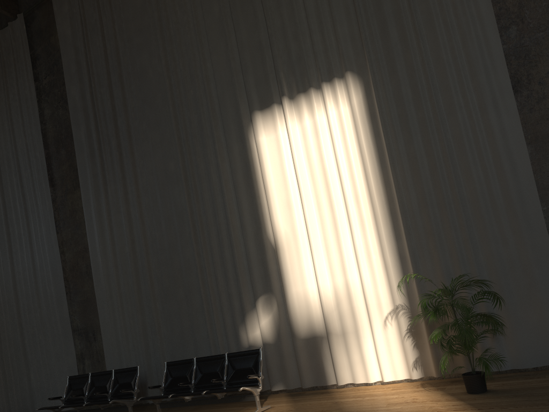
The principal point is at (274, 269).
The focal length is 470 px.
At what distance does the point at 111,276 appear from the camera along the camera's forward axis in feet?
30.0

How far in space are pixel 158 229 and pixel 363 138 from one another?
398cm

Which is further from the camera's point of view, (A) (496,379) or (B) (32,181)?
(B) (32,181)

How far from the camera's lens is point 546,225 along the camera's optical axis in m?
5.70

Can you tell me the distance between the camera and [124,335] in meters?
8.85

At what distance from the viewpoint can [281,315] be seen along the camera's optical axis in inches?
287

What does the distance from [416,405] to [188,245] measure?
467cm

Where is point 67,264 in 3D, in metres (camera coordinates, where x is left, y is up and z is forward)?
(4.37, 0.12, 9.93)

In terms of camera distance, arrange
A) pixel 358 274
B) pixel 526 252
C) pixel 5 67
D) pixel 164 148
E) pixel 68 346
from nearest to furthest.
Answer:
pixel 526 252, pixel 358 274, pixel 164 148, pixel 68 346, pixel 5 67

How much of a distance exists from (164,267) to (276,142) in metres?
2.98

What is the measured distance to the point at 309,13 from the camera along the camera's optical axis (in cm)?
697

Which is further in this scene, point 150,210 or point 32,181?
point 32,181

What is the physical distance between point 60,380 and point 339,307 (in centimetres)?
643

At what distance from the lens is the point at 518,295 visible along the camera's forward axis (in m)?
5.74

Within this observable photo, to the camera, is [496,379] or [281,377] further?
[281,377]

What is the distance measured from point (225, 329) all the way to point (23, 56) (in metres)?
7.73

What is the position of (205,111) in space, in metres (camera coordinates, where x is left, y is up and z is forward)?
(1.16, 2.68, 7.97)

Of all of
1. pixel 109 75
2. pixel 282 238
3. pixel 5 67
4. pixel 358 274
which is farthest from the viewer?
pixel 5 67

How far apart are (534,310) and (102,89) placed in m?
8.38

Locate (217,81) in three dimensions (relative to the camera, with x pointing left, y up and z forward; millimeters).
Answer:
(932, 3097, 7768)

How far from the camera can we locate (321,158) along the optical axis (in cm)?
691

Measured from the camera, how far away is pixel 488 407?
4.61 meters

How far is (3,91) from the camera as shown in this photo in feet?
34.9
